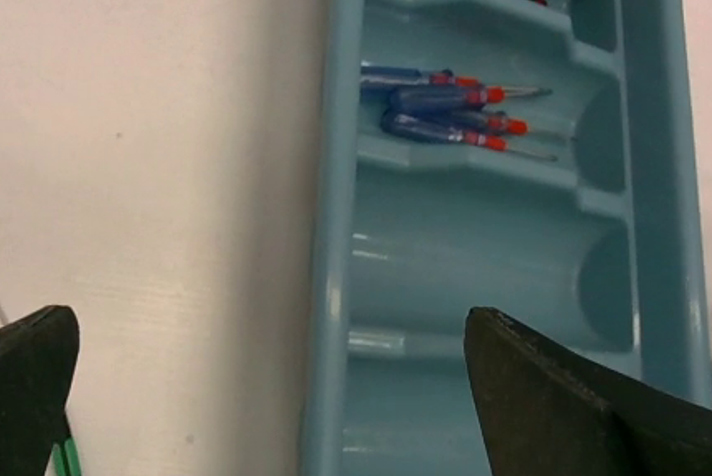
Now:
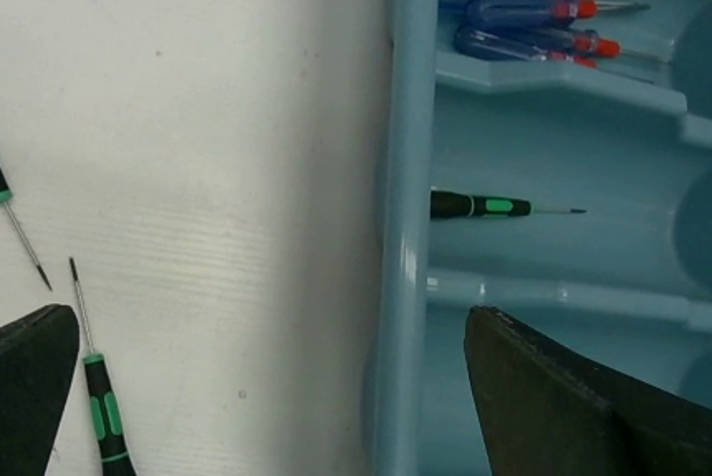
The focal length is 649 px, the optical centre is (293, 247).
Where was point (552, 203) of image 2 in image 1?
[462, 267]
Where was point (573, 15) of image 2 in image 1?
[484, 101]
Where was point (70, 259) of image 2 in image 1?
hidden
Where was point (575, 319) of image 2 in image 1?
hidden
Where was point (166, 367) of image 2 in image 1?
[121, 415]
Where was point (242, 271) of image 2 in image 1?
[191, 328]
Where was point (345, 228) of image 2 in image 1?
[283, 288]
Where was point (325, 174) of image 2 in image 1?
[266, 241]
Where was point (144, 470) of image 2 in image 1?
out of view
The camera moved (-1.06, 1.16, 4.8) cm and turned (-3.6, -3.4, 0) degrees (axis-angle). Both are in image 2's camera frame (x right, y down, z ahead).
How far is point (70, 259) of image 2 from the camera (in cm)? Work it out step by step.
Match in image 1: hidden, so can't triangulate
Depth by eye ≈ 31.8 cm
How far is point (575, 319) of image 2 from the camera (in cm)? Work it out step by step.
Match in image 1: hidden, so can't triangulate
Depth by eye ≈ 35.0 cm
